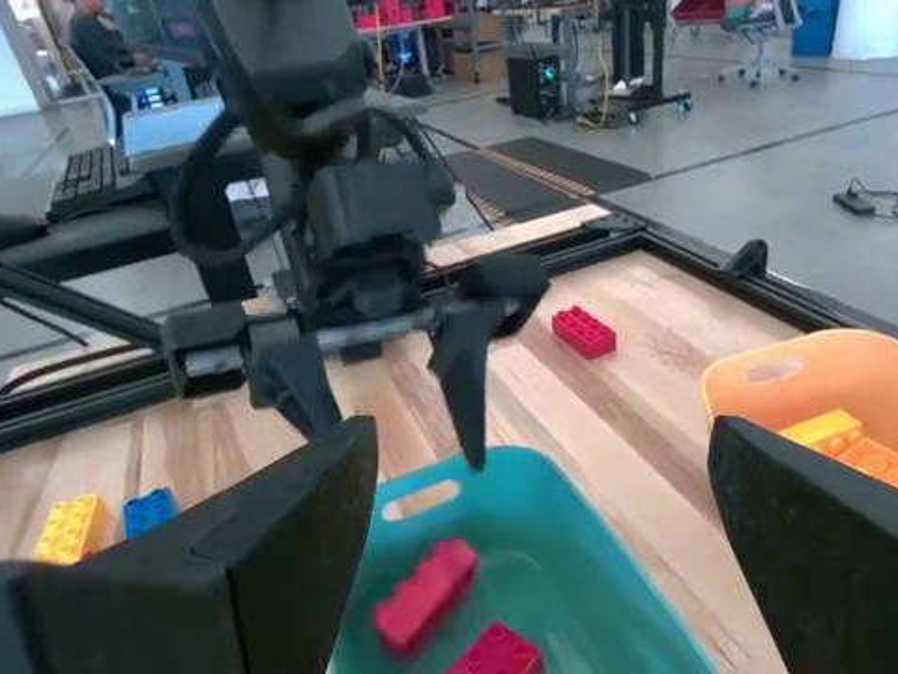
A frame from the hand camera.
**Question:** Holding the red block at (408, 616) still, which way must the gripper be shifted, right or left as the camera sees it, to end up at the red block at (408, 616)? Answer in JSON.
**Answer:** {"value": "left"}

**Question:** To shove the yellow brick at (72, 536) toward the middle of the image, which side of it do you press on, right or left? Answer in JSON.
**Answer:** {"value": "left"}

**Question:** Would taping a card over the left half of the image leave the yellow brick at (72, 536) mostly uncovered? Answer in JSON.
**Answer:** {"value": "no"}

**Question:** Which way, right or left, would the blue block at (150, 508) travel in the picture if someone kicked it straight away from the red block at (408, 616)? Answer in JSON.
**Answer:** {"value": "left"}

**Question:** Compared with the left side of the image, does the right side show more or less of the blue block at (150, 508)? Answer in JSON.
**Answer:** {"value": "less"}

